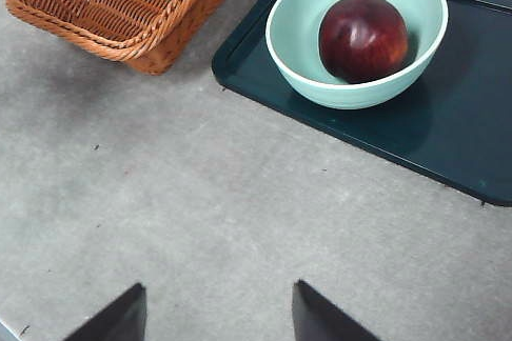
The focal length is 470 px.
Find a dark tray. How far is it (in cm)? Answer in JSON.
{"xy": [483, 134], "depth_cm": 32.3}
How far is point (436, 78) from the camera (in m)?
0.354
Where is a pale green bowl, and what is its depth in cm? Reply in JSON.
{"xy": [297, 48], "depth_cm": 36.7}
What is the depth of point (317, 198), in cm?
33.7
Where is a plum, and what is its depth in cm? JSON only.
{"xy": [363, 38], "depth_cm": 32.0}
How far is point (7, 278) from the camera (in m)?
0.376
